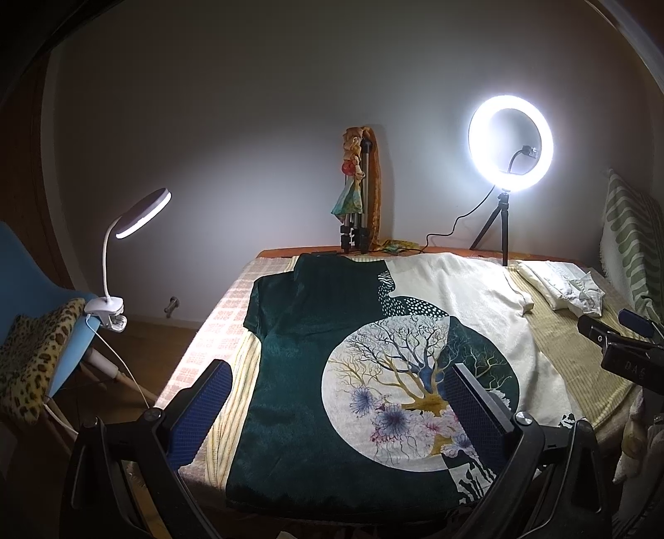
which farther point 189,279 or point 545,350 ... point 189,279
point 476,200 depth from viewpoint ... 63.7 cm
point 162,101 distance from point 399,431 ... 106.4 cm
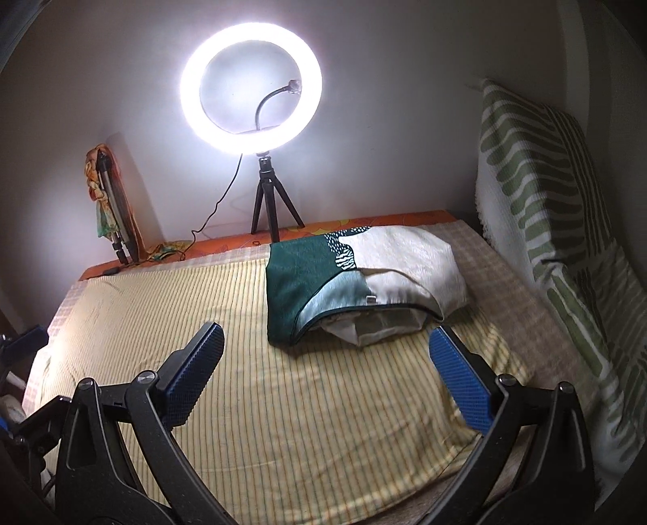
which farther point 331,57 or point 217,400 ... point 331,57
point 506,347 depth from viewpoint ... 29.2 cm
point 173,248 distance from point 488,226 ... 87.1 cm
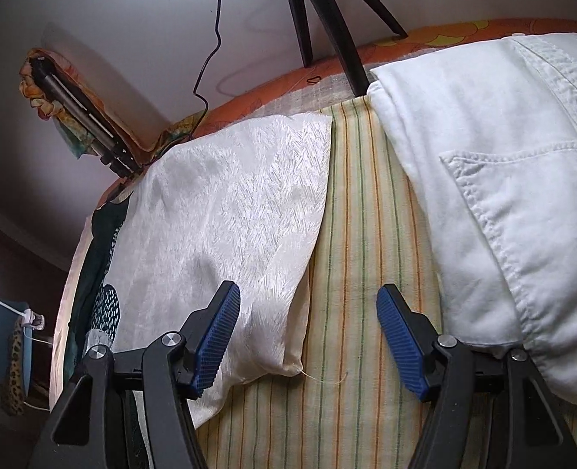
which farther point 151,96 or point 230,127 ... point 151,96
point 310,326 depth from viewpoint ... 13.8 cm
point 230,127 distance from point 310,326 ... 20.5 cm
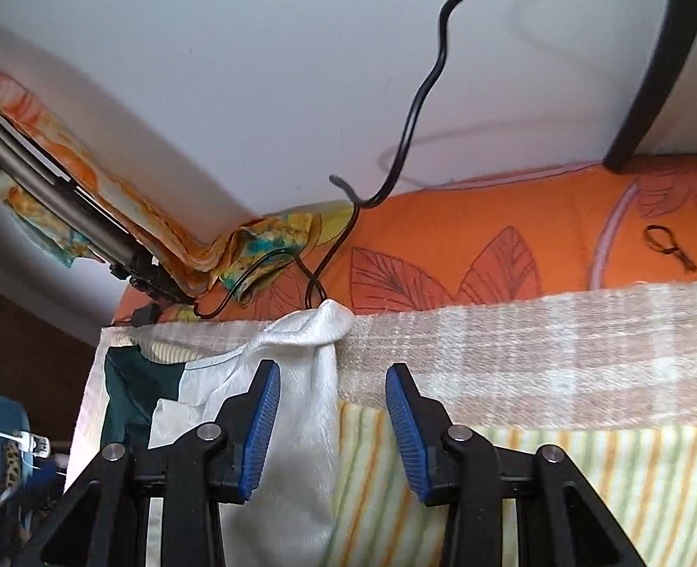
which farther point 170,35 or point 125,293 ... point 125,293
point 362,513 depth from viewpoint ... 11.4 cm
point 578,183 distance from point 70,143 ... 33.5 cm
